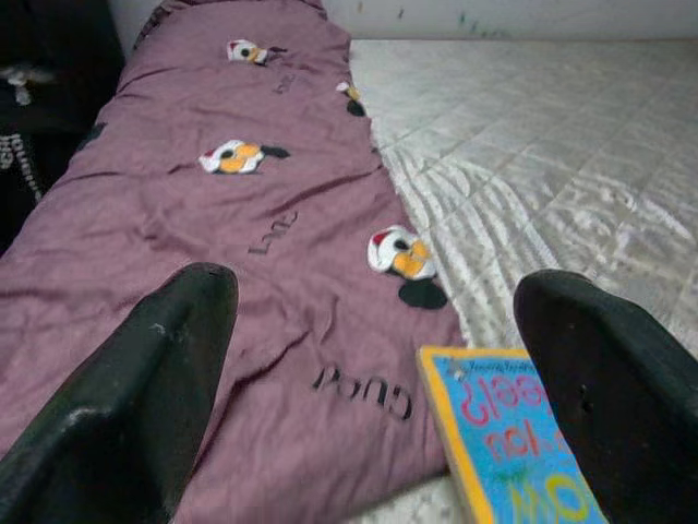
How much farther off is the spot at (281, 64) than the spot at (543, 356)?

0.881 m

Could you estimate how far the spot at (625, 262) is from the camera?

0.542 m

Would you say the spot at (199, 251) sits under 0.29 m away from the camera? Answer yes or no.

No

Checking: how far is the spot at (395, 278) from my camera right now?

0.473 m

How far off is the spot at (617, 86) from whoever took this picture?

1.033 m

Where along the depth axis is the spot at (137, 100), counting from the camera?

0.813 m

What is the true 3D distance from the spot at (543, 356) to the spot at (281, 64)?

1.009 m

